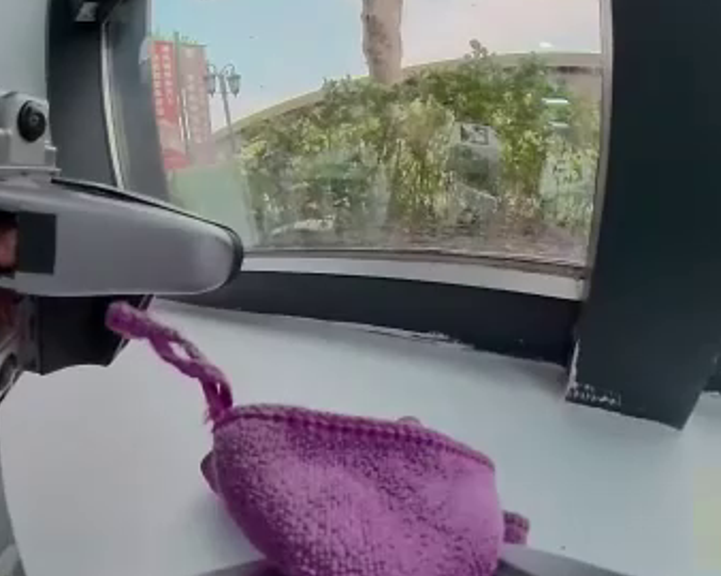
depth to pixel x=154, y=171: 64 cm
pixel x=702, y=519 depth estimate: 7 cm
camera depth of pixel x=385, y=353: 25 cm
farther item, pixel x=655, y=564 vs pixel x=210, y=534: pixel x=210, y=534
lens-to-pixel x=677, y=440 distance: 11 cm
pixel x=323, y=387 distance to camera: 22 cm
pixel x=702, y=519 / pixel x=323, y=387 distance: 23 cm
